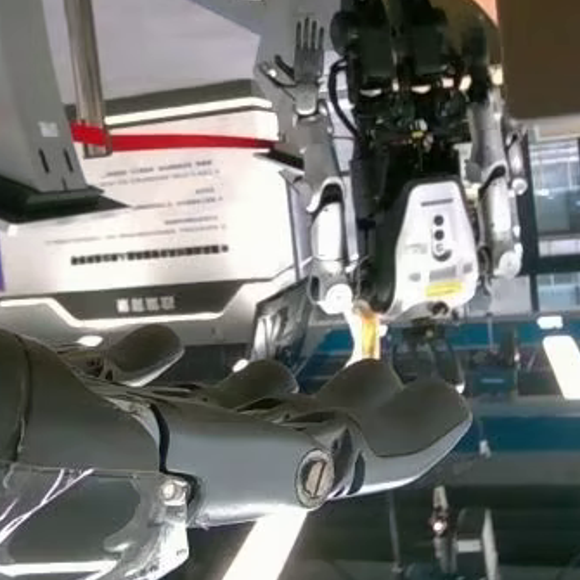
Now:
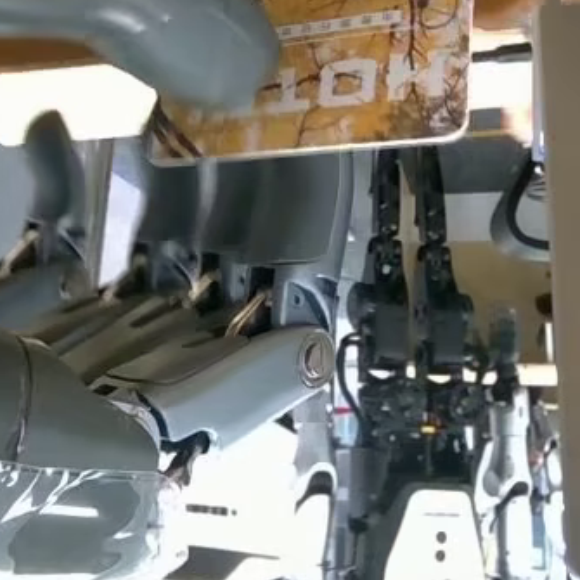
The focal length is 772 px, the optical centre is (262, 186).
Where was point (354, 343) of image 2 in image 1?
[342, 69]
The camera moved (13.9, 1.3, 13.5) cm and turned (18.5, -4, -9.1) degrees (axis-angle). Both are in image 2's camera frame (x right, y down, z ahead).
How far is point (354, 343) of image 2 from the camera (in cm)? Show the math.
In image 1: (342, 69)
Lens distortion: small
Without the rotation = (342, 69) rotated by (-18.5, 4, 9.1) degrees = (396, 339)
Shift in x = 396 − 354 = 42 px
Pixels from centre = 396 − 262 = 134 px
Depth = (focal length × move right − pixels from centre × move ahead) ÷ shift = (772 × 13.9 − 134 × 13.5) ÷ 42 = (10730.8 − 1809) ÷ 42 = 8921.8 ÷ 42 = 212.4 cm
